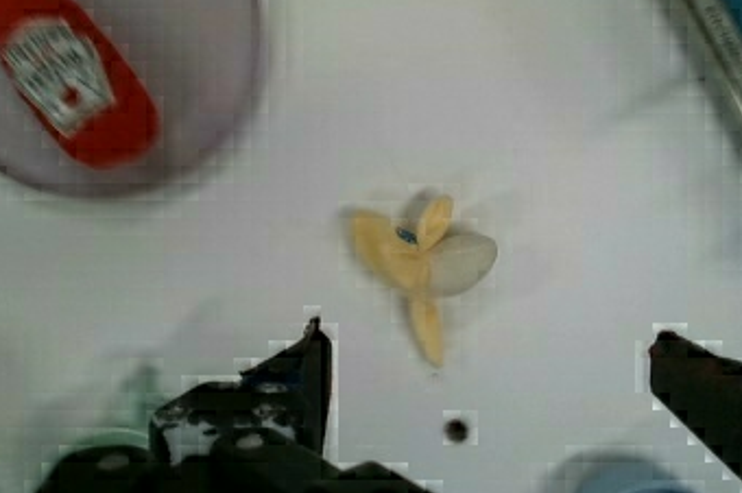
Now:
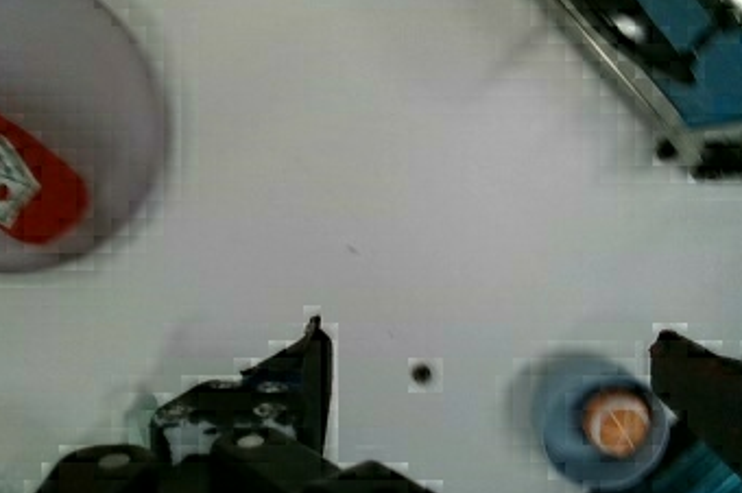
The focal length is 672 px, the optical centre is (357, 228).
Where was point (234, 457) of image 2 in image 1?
on the gripper
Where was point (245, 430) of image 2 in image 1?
on the gripper
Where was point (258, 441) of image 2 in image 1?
on the gripper
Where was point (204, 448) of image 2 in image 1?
on the gripper
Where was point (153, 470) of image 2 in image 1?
on the gripper
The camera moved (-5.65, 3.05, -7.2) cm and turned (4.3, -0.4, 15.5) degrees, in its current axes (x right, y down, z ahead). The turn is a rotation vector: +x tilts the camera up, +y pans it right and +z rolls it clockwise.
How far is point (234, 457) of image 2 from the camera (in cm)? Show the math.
Same point in image 1: it moves with the camera, so can't triangulate
Depth: about 9.7 cm
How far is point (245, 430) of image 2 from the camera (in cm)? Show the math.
Same point in image 1: it moves with the camera, so can't triangulate
Depth: about 10.3 cm
